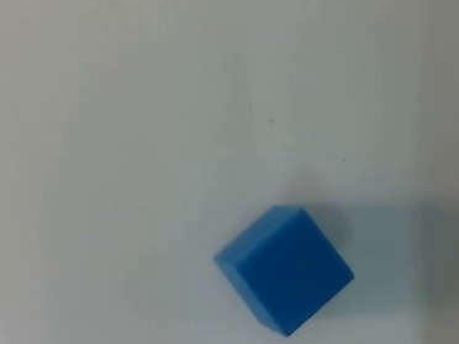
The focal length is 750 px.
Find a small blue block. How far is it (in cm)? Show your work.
Location: (283, 269)
Endpoints: (250, 225), (318, 310)
Apparent size = √((318 - 250)² + (310 - 225)²) = 109 px
True size ≈ 3.7 cm
Distance from the camera = focal length · true size / apparent size = 750 · 3.7 / 109 = 25.5 cm
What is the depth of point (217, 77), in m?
0.254
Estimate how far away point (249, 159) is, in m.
0.260
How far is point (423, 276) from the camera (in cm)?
28.4
